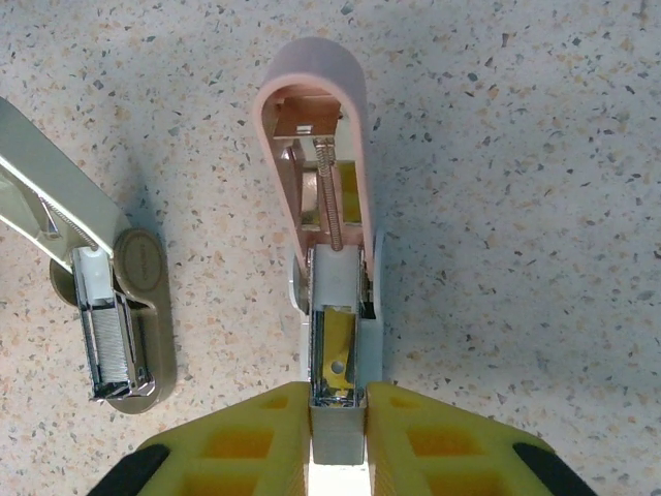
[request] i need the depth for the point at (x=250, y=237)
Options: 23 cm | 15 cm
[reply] 15 cm
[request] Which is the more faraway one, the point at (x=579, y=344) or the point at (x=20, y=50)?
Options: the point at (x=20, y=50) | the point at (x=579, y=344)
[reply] the point at (x=20, y=50)
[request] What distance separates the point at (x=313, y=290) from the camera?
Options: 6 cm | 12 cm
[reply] 12 cm
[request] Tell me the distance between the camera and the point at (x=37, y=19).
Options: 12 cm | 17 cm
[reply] 17 cm
